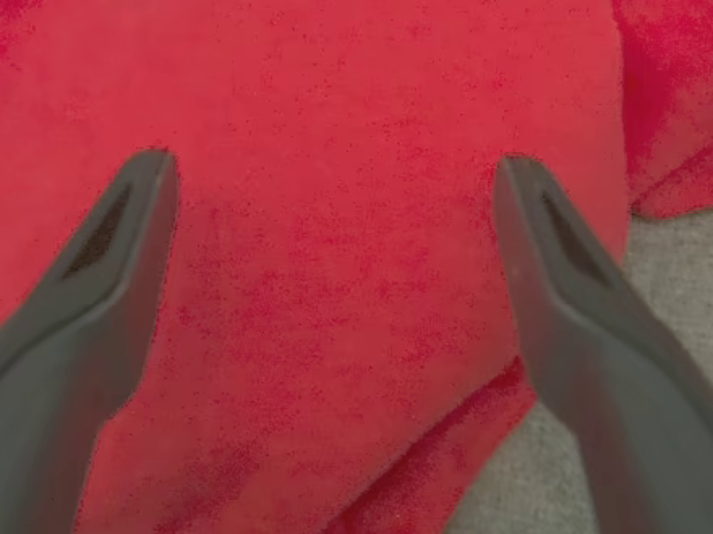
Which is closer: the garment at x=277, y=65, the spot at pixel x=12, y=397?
spot at pixel x=12, y=397
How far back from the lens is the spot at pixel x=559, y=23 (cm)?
11.3
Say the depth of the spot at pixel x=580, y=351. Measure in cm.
8.1
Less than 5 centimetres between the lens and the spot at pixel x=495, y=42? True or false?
false
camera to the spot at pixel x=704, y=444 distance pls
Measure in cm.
7.0
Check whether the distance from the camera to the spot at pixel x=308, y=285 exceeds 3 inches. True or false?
true
